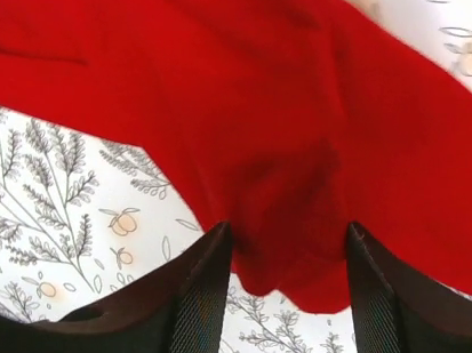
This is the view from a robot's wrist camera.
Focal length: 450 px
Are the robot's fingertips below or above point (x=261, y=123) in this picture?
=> Below.
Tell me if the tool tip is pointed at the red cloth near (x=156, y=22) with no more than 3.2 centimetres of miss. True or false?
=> False.
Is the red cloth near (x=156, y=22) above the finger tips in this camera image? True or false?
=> True.
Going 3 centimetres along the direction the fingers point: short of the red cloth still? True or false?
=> True.
